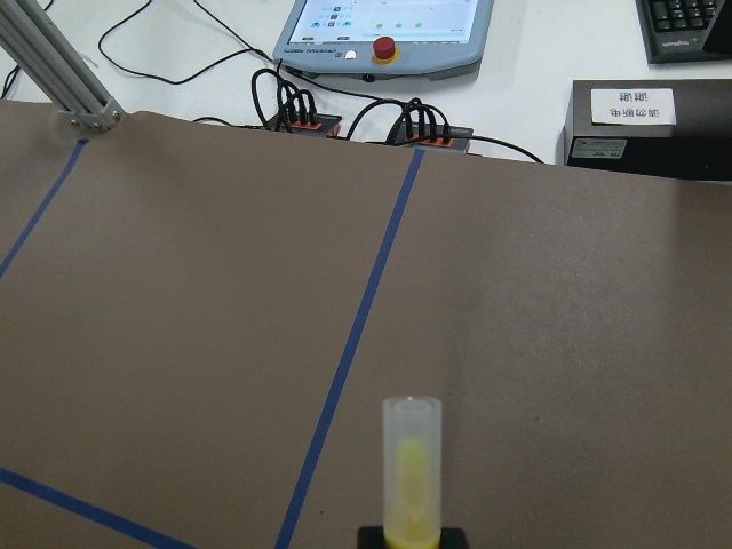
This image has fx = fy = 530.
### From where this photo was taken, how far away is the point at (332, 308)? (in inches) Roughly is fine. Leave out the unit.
18

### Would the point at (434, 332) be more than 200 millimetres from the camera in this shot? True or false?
True.

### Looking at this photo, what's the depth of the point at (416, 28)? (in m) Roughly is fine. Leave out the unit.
0.72

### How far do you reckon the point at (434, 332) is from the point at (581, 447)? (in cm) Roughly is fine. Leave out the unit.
14

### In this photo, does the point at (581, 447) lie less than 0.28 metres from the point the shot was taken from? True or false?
False.

